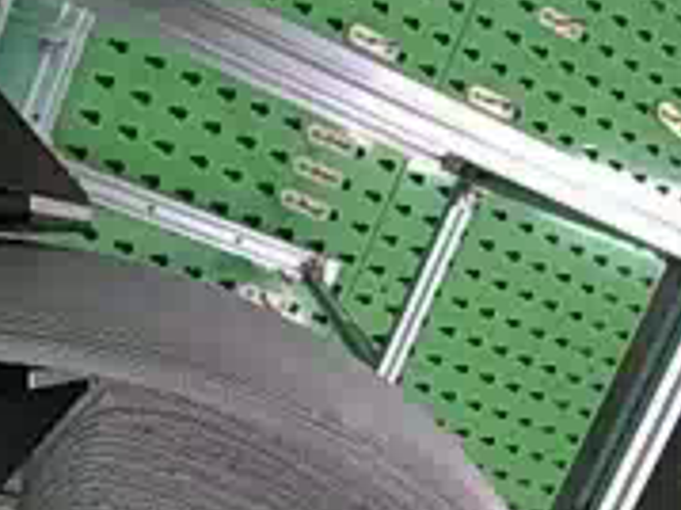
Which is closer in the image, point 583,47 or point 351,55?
point 351,55

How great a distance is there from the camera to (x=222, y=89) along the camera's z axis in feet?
3.78

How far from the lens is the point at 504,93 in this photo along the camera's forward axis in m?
1.23

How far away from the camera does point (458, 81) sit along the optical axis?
1213 millimetres

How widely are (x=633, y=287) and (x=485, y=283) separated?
270mm

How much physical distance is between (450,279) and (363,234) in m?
0.16

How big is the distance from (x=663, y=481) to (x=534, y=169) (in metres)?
1.38

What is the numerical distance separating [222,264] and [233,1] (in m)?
0.88

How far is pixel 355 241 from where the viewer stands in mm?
1232

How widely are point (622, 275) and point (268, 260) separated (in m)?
0.59

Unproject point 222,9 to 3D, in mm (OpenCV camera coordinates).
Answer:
(-46, -98, 336)

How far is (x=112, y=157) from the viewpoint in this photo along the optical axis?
1.14m

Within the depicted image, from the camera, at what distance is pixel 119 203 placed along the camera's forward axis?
44.08 inches

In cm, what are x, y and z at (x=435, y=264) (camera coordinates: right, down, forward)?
(9.3, 0.9, 78.2)

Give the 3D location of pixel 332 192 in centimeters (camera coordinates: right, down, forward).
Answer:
(-0.8, -9.1, 121.0)

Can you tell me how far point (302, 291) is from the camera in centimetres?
122.7

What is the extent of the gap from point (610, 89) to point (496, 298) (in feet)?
1.23

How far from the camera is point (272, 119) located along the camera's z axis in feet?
3.85

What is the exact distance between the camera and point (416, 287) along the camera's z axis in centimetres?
78.3
